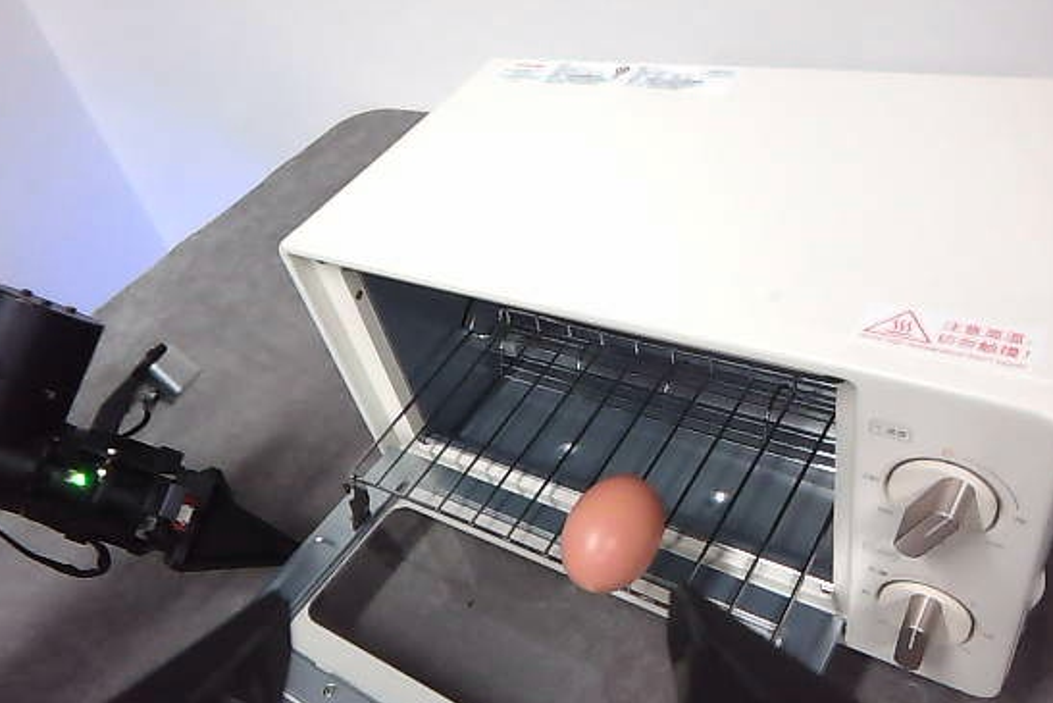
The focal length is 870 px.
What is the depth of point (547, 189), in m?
0.416
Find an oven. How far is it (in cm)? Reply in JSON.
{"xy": [657, 274], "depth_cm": 34.9}
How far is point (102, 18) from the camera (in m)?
1.207
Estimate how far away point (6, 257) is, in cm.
148.3
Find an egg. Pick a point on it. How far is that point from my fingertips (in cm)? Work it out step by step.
Where the fingertips would meet: pixel (484, 616), depth ~ 12.3 cm
Egg: pixel (613, 526), depth ~ 39.8 cm
Forward = object depth - fingertip depth = 39.8 - 12.3 = 27.5 cm
Right of the fingertips ~ 6.1 cm
Down from the fingertips ~ 2.5 cm
Total distance = sqrt(forward**2 + right**2 + down**2) = sqrt(27.5**2 + 6.1**2 + 2.5**2) = 28.3 cm
